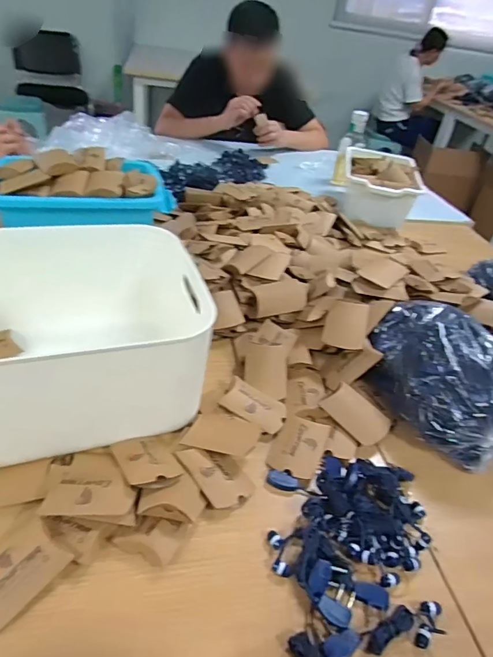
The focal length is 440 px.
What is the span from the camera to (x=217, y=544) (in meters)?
0.438

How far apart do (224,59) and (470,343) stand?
1.438 metres

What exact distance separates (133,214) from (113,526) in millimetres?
490

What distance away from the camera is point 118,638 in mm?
373

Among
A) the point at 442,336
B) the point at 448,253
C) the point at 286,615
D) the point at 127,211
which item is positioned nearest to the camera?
the point at 286,615

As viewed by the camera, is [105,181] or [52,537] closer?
[52,537]

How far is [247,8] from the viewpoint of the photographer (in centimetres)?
147.4

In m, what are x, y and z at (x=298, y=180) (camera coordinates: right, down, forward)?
(0.169, -0.483, 1.432)

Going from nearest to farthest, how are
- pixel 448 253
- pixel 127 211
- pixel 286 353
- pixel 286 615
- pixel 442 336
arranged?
pixel 286 615 < pixel 442 336 < pixel 286 353 < pixel 127 211 < pixel 448 253

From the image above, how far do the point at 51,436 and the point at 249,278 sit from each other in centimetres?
39.7

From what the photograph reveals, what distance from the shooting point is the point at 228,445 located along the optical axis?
1.637 ft

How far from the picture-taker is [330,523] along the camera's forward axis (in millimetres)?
461

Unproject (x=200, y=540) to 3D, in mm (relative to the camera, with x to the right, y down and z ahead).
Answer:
(-47, 212, 438)

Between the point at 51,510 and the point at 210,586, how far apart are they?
0.165m

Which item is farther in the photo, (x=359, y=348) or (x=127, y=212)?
(x=127, y=212)

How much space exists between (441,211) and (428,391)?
0.999 m

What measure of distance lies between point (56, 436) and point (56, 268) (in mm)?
242

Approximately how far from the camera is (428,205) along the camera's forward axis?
4.518ft

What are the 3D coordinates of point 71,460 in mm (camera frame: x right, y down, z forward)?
(-192, 145, 478)

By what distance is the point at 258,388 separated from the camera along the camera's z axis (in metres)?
0.606

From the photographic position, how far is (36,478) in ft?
1.518

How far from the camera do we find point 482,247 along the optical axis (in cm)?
112.6

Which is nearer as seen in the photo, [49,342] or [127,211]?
[49,342]
